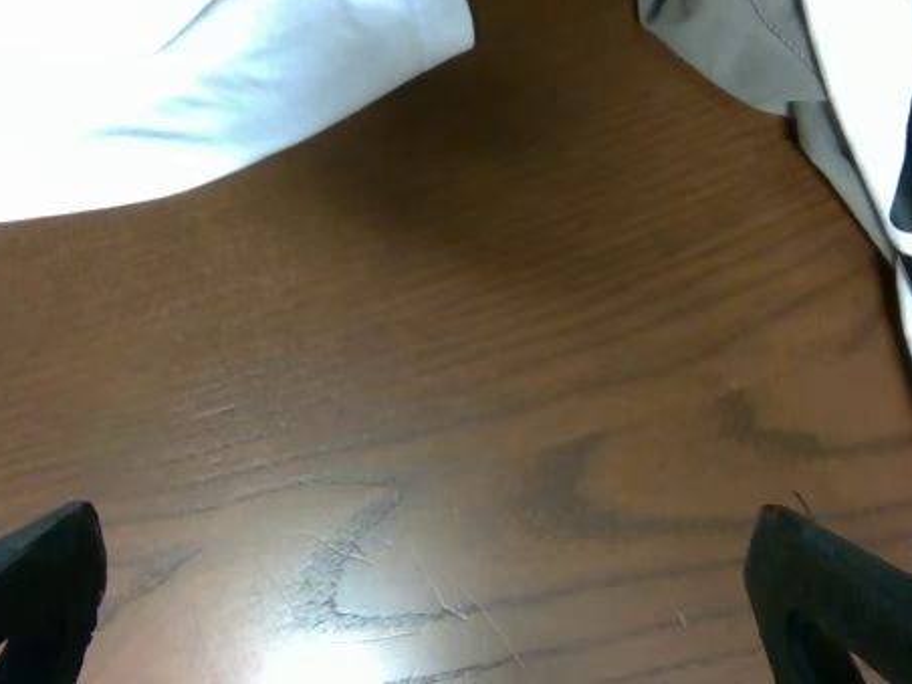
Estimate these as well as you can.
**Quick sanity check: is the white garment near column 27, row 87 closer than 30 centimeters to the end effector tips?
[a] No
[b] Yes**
b

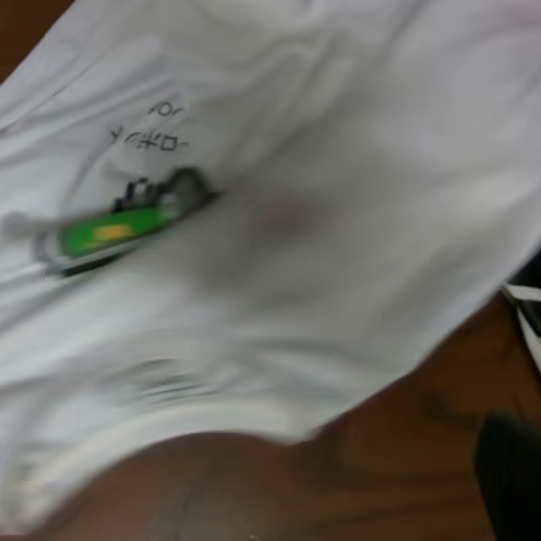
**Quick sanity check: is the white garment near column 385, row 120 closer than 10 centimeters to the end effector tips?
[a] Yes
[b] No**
b

